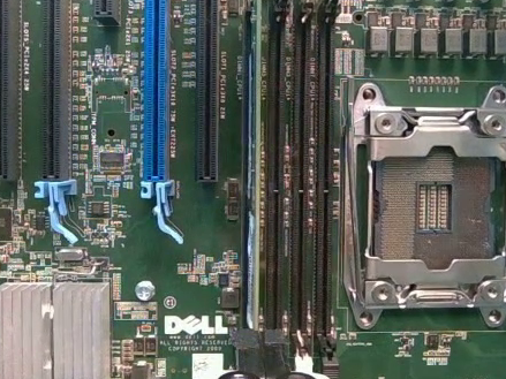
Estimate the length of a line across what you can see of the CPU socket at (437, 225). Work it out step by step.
Real span ≈ 8.3 cm
Endpoints: (436, 108), (439, 306)
Span in pixels = √((439 − 436)² + (306 − 108)²) = 198 px
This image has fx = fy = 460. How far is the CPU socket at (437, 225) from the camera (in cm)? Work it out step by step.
Depth = focal length × real span ÷ span in pixels = 460 × 8.3 ÷ 198 = 19.3 cm
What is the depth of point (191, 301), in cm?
19.0
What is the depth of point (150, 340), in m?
0.19
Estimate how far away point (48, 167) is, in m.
0.18
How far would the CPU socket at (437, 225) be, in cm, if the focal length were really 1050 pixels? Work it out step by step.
Depth = focal length × real span ÷ span in pixels = 1050 × 8.3 ÷ 198 = 44.0 cm
